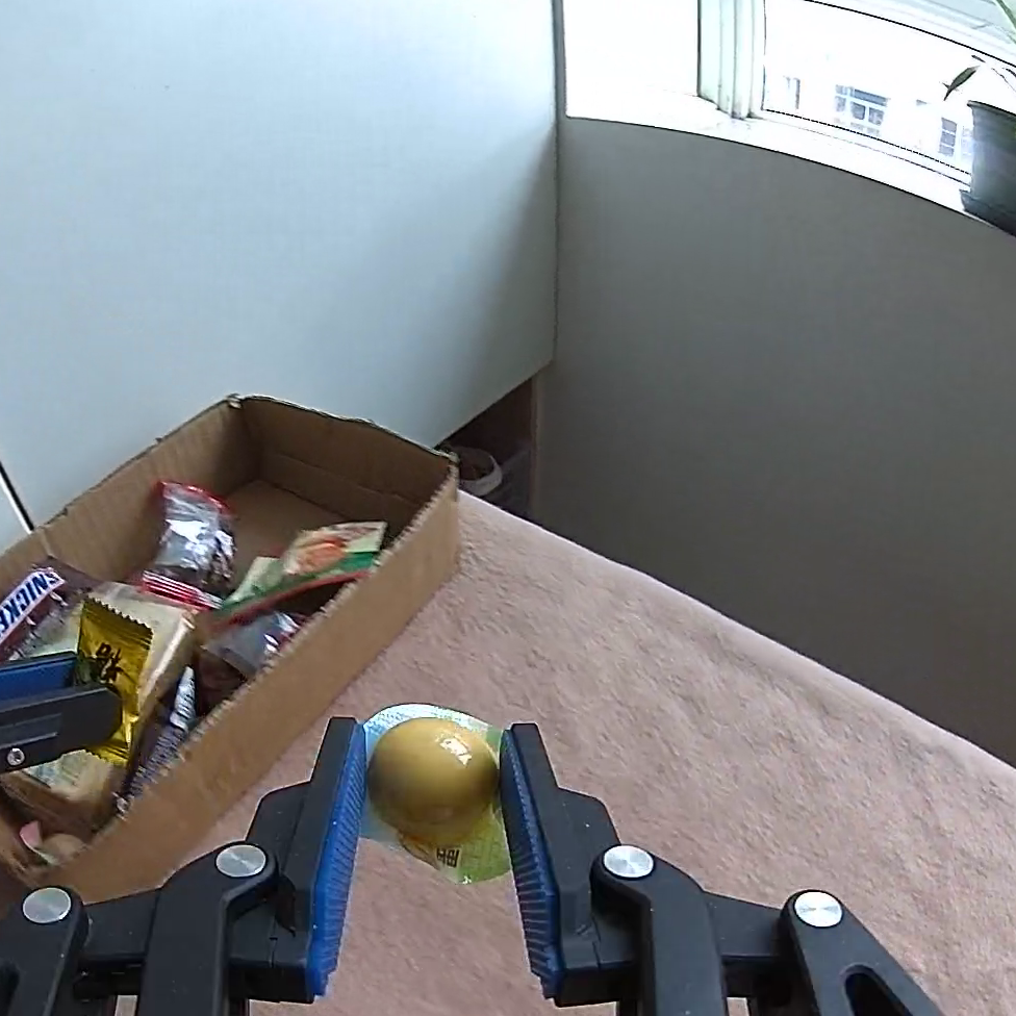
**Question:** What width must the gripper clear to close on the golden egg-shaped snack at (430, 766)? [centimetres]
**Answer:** about 2.3 cm

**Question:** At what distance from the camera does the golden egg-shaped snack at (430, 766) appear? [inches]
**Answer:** about 4.2 in

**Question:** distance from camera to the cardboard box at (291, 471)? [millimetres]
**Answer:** about 378 mm

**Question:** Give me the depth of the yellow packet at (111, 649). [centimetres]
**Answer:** about 16.4 cm

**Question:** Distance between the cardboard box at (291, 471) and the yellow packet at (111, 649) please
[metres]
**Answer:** about 0.229 m

